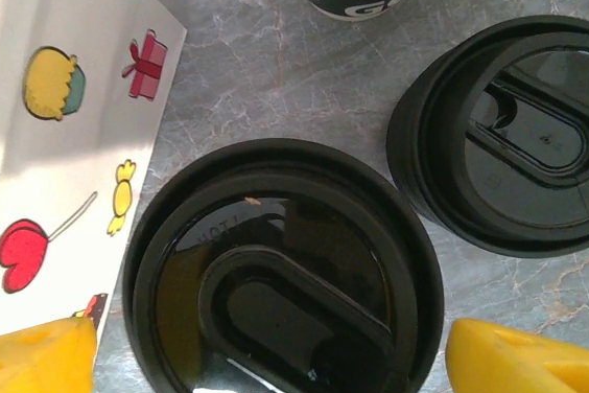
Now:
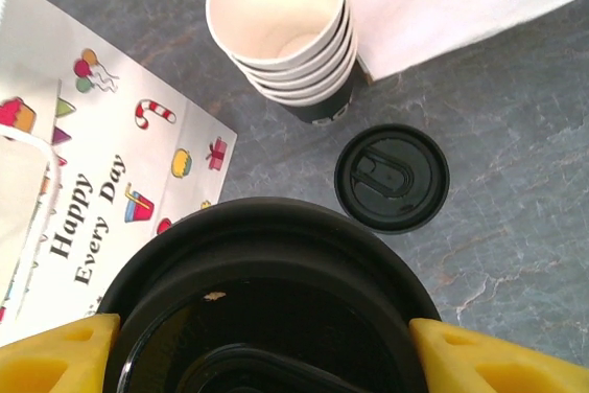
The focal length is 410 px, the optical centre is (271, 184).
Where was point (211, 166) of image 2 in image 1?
[135, 91]
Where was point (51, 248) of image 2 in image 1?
out of view
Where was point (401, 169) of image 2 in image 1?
[578, 123]
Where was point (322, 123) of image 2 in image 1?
[359, 15]
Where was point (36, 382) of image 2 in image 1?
on the gripper
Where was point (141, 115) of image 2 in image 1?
out of view
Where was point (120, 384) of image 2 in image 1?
on the gripper
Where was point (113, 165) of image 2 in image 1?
out of view
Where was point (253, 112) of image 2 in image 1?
out of view
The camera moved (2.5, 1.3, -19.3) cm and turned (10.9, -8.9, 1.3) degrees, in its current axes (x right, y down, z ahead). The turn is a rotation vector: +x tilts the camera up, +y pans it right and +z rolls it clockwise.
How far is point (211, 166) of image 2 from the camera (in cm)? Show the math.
In image 1: (135, 91)
Lens distortion: small
Without the rotation = (135, 91) rotated by (-10.9, 8.9, -1.3) degrees = (204, 175)
Disparity in y = 175 - 166 = 9 px, too small to triangulate
Estimated depth: about 39.7 cm
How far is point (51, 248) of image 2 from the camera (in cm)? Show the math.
In image 1: out of view, so can't triangulate
Estimated depth: about 23.7 cm
